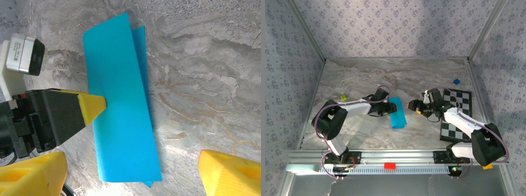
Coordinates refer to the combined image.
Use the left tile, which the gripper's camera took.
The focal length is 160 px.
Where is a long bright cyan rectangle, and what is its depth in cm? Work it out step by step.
Pixel: (120, 110)
Edges: (111, 19), (131, 182)
Size in pixels = sqrt((131 - 111)^2 + (182 - 19)^2) = 164 px
Physical size ≈ 21.0 cm
Depth = focal length * physical size / size in pixels = 160 * 21.0 / 164 = 20.5 cm
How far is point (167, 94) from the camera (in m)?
0.173
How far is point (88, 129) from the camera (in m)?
0.297
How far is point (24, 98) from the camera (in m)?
0.176
